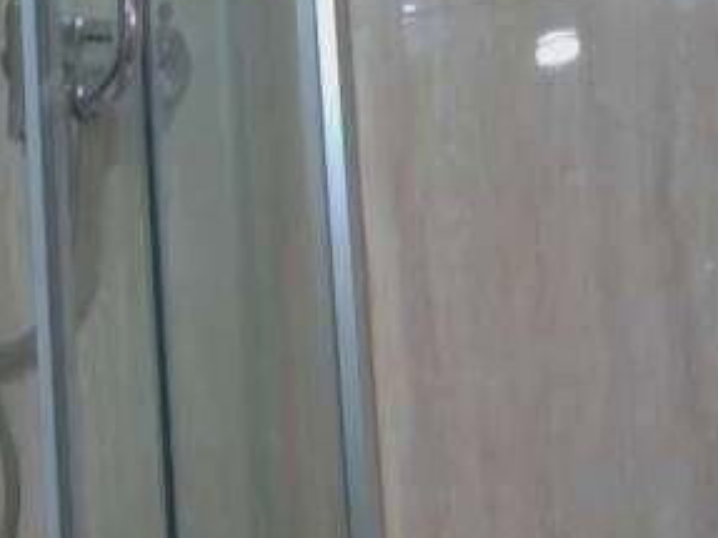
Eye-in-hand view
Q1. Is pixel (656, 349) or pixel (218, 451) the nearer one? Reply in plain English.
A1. Pixel (218, 451).

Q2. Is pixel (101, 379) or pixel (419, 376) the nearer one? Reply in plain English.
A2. Pixel (101, 379).

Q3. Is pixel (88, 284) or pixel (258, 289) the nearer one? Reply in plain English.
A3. Pixel (88, 284).

